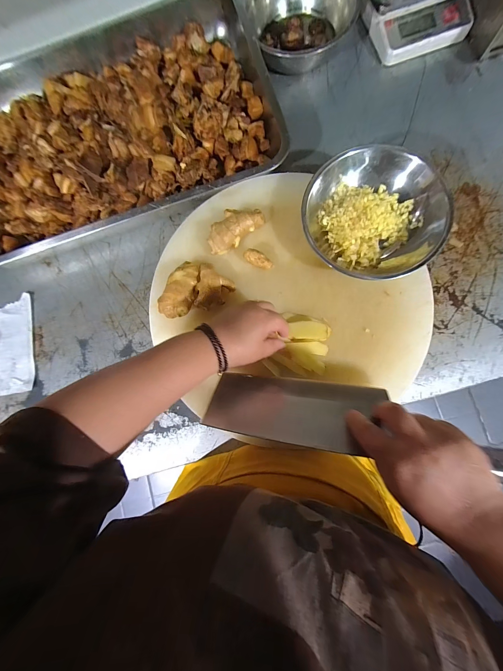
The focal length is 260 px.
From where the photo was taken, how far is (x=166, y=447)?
433mm

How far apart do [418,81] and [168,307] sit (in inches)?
23.71

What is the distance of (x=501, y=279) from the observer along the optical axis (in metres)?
0.411

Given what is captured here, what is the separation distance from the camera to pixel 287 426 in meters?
0.329

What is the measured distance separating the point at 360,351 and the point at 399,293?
0.335 ft

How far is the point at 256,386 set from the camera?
13.38 inches

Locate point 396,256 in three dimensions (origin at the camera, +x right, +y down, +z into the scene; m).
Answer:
(0.209, -0.113, 0.371)

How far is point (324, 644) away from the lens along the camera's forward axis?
135 mm

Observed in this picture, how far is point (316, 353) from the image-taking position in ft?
1.210

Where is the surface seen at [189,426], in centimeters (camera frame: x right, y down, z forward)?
(-10.4, 15.2, 43.3)

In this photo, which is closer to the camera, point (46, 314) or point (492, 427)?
point (46, 314)

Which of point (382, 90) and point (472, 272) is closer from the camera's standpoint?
point (472, 272)

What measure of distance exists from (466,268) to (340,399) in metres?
0.316

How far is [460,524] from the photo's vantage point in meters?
0.188

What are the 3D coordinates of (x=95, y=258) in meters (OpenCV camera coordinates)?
(-0.295, -0.145, 0.488)

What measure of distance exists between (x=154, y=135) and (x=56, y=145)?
0.183 m

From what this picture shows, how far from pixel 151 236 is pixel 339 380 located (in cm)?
41.8

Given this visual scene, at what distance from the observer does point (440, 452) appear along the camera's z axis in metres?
0.205

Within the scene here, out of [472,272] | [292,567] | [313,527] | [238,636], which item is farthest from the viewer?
[472,272]

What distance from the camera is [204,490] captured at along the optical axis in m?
0.222

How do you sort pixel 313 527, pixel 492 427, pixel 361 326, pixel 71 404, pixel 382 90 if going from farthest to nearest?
pixel 492 427 > pixel 382 90 > pixel 361 326 > pixel 71 404 > pixel 313 527

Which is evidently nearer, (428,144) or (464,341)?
(464,341)

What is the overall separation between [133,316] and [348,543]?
1.447ft
